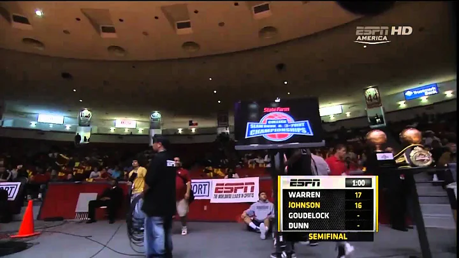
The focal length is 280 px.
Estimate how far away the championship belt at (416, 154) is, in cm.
258.0
